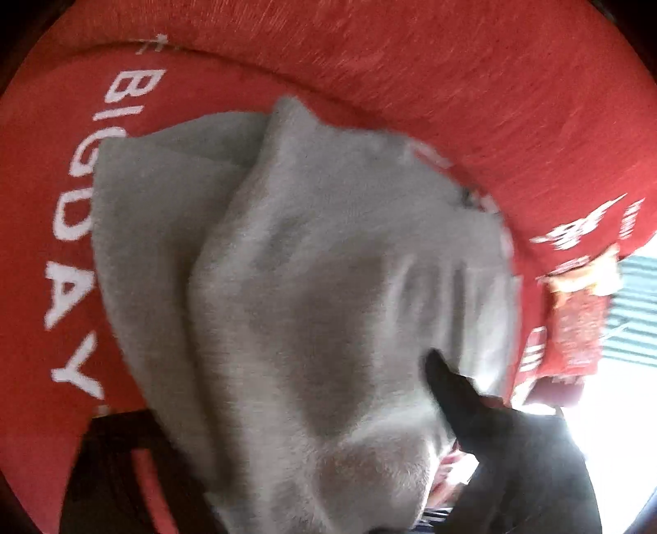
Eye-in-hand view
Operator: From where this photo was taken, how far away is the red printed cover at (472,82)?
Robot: Roughly 10.7 cm
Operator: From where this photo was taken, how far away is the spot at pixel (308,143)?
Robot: Roughly 15.6 cm
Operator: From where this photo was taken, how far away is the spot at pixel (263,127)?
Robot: Roughly 14.4 cm
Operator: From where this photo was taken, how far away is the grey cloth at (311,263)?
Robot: Roughly 15.7 cm
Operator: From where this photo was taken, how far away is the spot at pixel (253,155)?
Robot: Roughly 14.0 cm
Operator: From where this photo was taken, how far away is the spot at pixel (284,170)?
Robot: Roughly 14.2 cm
